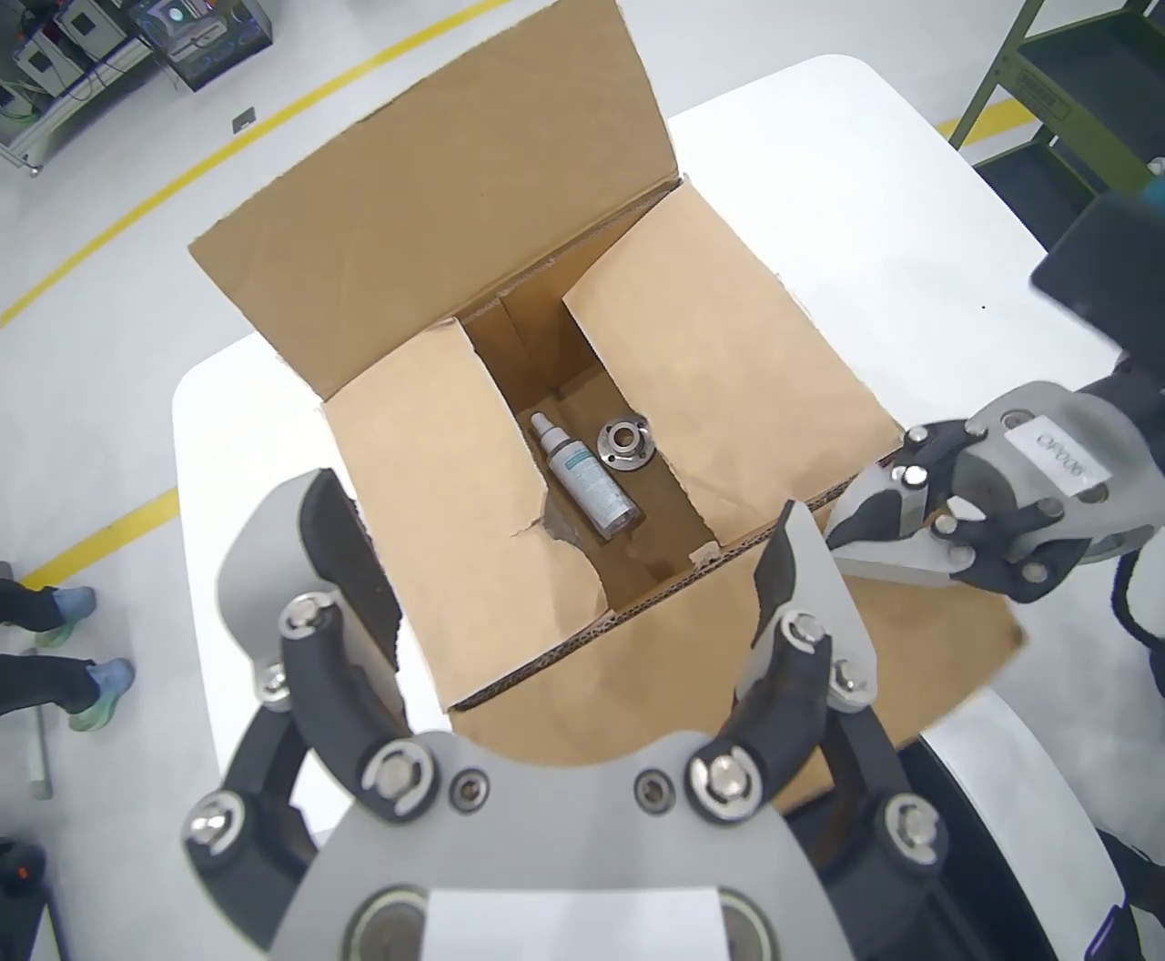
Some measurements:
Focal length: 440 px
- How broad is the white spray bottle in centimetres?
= 3.8
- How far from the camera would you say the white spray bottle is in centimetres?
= 37.1
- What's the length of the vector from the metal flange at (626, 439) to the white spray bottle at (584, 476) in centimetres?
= 5.9
